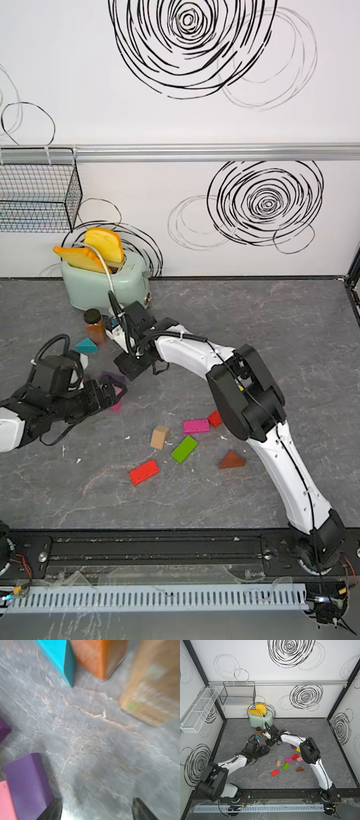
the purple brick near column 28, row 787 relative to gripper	64 mm to the left, then 5 mm up, then 12 mm forward.
